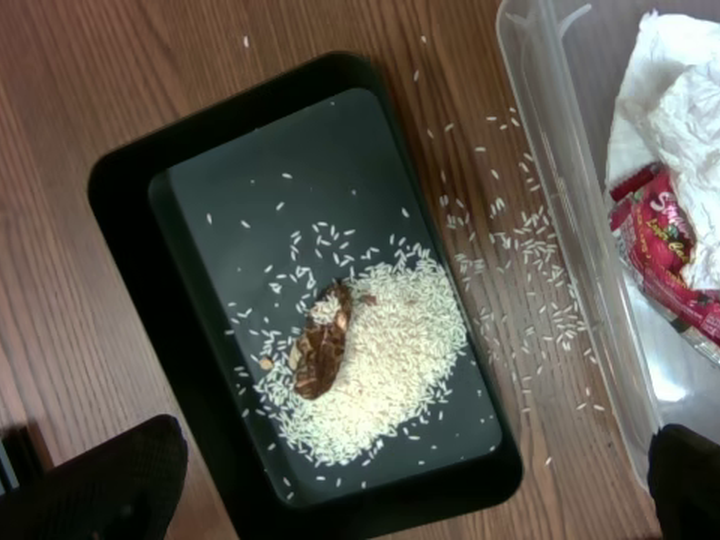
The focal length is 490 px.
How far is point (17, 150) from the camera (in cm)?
32.1
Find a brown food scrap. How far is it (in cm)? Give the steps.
Position in the image: (320, 345)
Opposite edges: (301, 337), (343, 344)
Span in pixels = √((343 - 301)² + (344 - 337)²) = 43 px
True span ≈ 2.7 cm
Depth = focal length × true span / span in pixels = 490 × 2.7 / 43 = 30.8 cm
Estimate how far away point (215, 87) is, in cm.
30.1
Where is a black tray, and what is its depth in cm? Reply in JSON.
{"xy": [306, 126], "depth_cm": 29.6}
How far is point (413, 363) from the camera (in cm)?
31.2
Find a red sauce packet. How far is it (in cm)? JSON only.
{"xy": [650, 225], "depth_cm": 26.2}
